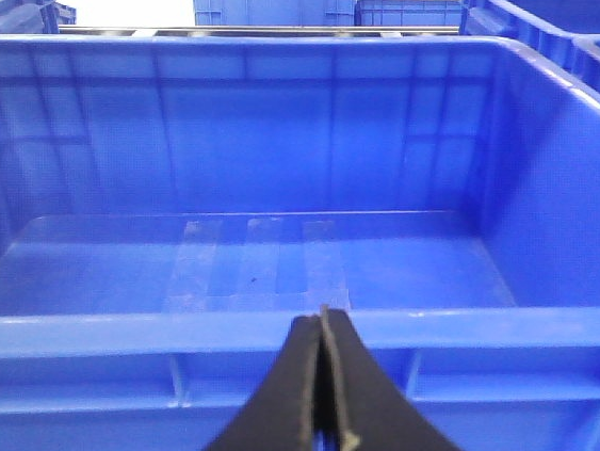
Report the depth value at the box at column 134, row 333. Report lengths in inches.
5.9 inches.
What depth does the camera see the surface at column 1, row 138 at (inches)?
16.4 inches.
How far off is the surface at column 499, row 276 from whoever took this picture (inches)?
15.5 inches.
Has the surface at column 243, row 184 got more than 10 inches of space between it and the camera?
Yep.
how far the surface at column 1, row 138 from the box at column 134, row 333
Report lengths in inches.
13.3 inches.
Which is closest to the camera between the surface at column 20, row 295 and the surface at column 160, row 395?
The surface at column 160, row 395.
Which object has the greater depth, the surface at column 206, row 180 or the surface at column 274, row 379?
The surface at column 206, row 180.
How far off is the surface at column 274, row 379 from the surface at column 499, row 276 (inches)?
13.6 inches.
